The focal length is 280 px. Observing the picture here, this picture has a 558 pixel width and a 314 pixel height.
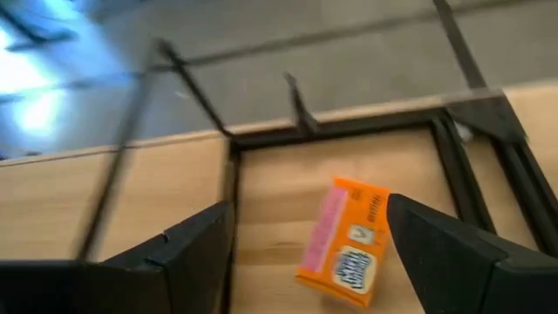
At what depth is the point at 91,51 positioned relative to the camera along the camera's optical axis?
2.325 m

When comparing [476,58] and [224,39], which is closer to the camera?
[476,58]

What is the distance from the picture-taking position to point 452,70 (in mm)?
1413

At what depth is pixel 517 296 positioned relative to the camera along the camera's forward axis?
0.053m

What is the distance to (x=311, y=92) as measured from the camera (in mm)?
1552

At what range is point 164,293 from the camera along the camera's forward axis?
60mm

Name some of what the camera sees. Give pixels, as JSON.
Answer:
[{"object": "orange box", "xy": [343, 240]}]

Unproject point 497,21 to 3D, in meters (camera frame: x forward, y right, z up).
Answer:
(1.515, 1.154, 0.740)

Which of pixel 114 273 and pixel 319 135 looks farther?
pixel 319 135

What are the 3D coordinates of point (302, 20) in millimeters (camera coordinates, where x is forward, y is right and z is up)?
(1905, 127, 930)

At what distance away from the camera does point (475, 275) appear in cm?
6.3

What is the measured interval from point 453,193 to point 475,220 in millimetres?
32

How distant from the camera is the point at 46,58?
8.013 feet

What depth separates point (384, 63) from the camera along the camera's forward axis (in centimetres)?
154.0

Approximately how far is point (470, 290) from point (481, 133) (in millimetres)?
289

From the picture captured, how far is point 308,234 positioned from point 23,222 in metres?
0.339

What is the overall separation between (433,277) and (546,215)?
0.250 m

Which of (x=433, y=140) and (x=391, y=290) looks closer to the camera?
(x=391, y=290)
